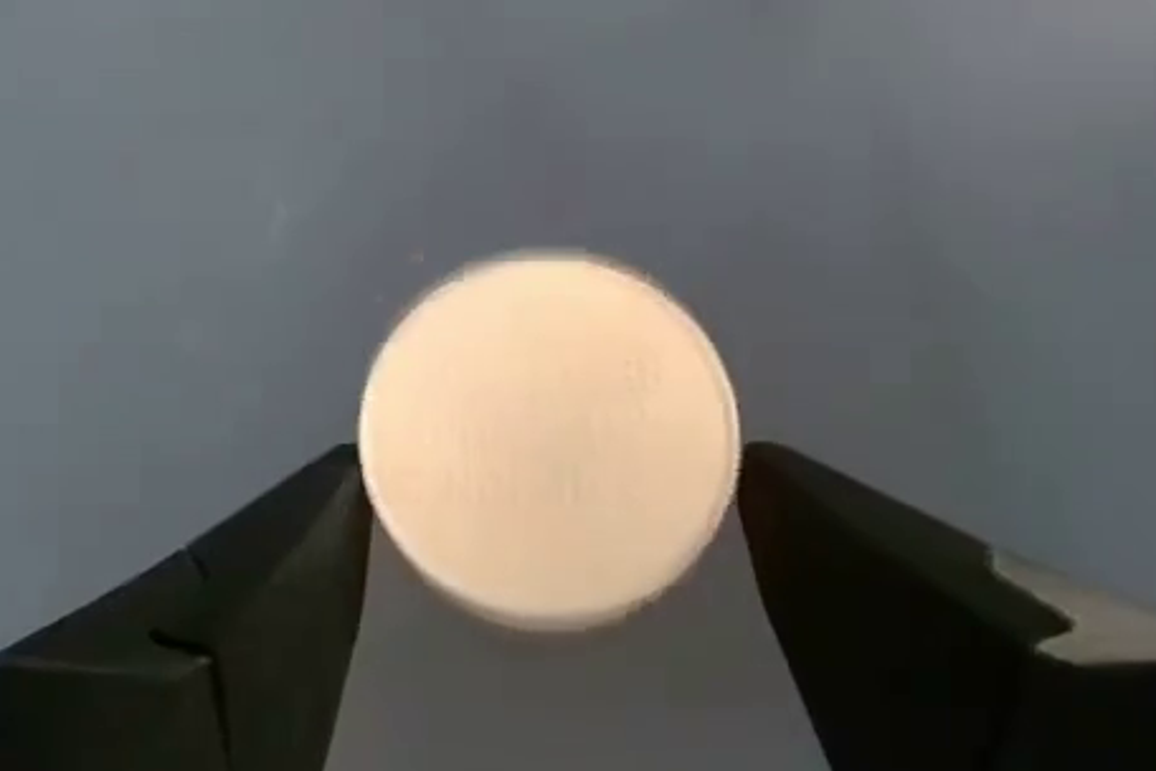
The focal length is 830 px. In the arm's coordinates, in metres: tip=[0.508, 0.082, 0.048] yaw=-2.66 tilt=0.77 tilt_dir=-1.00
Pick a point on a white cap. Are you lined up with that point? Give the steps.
White cap: pixel (551, 437)
Where the gripper would land if lowered straight down: (579, 492)
Error right in the picture ~ -0.003 m
Error up in the picture ~ 0.003 m
Picture right, in the arm's axes = (cos(yaw), sin(yaw)) = (cos(-2.66), sin(-2.66)) = (-0.886, -0.463)
Picture up, in the arm's axes = (-sin(yaw), cos(yaw)) = (0.463, -0.886)
Move = error right * picture right + error up * picture up = -0.003 * (-0.886, -0.463) + 0.003 * (0.463, -0.886) = (0.004, -0.001) m
Target = tip + move = (0.508, 0.082) + (0.004, -0.001) = (0.512, 0.081) m
Length of the move = sqrt(0.004**2 + (-0.001)**2) = 0.004 m
Lined up (within 0.02 m)? 0.004 < 0.02, so yes
